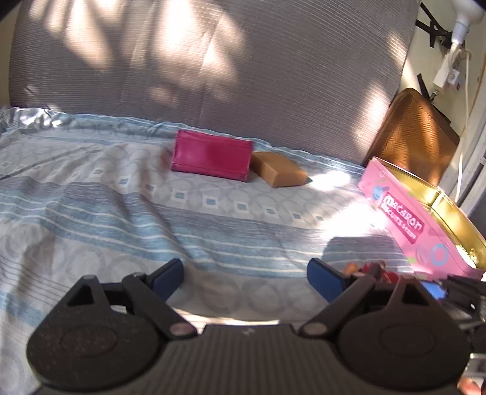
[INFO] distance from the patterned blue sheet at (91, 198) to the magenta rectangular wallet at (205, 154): 144 mm
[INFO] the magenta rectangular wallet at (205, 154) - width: 50 mm
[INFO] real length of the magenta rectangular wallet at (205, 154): 96 mm
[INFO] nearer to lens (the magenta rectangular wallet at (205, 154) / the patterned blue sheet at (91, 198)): the patterned blue sheet
